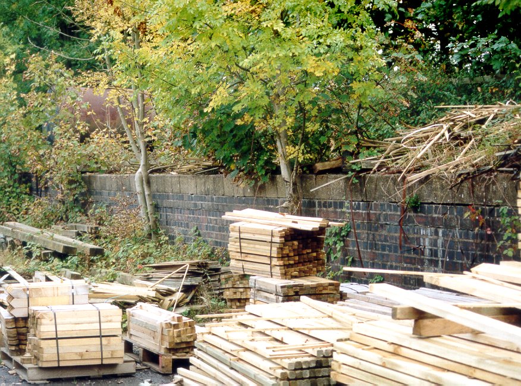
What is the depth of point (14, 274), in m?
10.08
